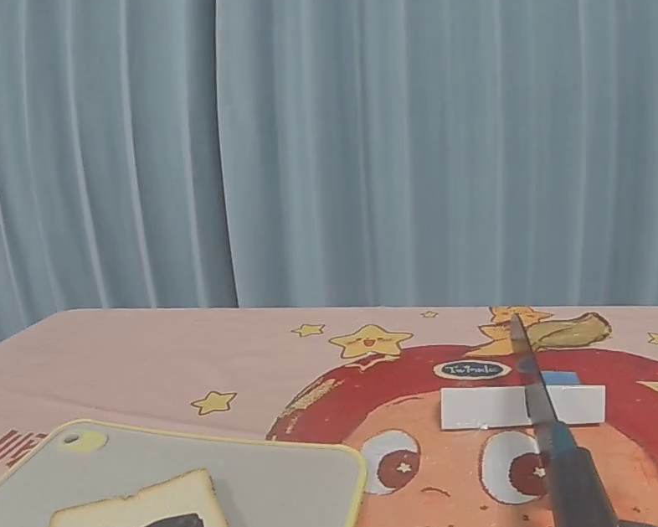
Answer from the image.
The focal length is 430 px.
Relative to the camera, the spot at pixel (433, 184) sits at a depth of 94.6 centimetres.
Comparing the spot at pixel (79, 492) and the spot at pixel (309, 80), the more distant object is the spot at pixel (309, 80).
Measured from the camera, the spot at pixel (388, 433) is 28.2 centimetres away.
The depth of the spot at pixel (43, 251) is 125.8 centimetres.
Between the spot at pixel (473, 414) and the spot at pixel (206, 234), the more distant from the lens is the spot at pixel (206, 234).
